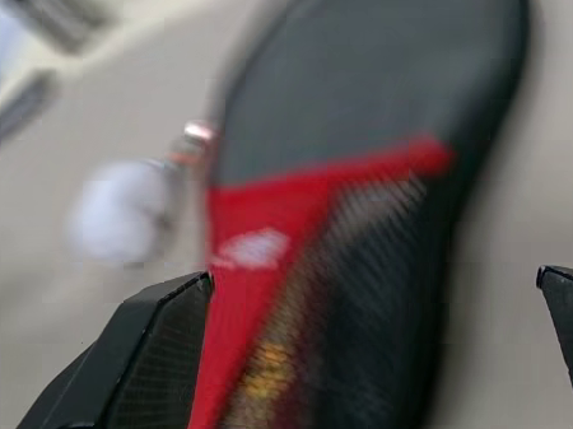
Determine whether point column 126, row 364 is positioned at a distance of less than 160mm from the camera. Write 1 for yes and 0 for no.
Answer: 1
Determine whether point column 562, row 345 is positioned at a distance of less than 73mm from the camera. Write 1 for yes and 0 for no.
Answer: 0
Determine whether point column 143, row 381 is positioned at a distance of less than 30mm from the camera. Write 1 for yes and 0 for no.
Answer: 0
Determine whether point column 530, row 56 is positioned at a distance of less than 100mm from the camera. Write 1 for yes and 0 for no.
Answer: 0
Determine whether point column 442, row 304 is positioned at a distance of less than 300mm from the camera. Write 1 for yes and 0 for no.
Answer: 1
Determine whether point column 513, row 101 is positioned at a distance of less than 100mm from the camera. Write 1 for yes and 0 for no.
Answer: 0
